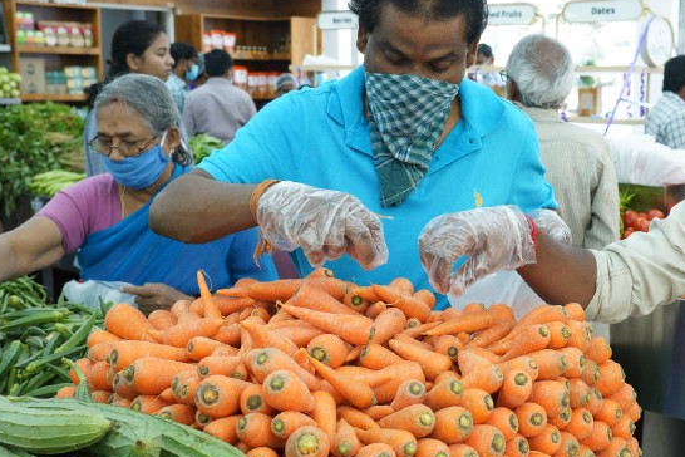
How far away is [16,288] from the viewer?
3289mm

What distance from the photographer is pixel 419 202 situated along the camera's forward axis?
6.69ft

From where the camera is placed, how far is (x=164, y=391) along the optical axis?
146 cm

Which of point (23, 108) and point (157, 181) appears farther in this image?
point (23, 108)

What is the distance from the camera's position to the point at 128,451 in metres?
1.18

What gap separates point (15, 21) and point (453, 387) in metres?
12.9

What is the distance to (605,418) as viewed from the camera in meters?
1.56

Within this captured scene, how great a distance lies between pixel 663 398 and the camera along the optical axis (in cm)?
301

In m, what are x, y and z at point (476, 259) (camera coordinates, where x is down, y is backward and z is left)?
(0.05, -1.66, -0.24)

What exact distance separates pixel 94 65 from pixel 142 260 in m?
12.2

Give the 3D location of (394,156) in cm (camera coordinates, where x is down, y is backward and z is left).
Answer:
(-15, -200, -11)

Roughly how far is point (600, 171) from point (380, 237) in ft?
7.46

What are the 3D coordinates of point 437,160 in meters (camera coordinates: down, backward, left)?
(-0.15, -2.05, -0.21)

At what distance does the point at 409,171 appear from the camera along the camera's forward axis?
2002 millimetres

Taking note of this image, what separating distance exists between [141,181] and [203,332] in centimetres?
142

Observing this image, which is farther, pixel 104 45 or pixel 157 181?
pixel 104 45

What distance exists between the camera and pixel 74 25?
13.8m

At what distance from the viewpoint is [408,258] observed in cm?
202

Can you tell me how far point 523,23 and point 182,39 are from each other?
7.56 m

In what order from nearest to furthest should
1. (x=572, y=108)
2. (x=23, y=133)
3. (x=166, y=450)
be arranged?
(x=166, y=450) < (x=23, y=133) < (x=572, y=108)

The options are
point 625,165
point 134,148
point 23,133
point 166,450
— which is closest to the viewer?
point 166,450

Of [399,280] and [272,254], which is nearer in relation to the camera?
[399,280]

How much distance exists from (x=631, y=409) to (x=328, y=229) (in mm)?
634
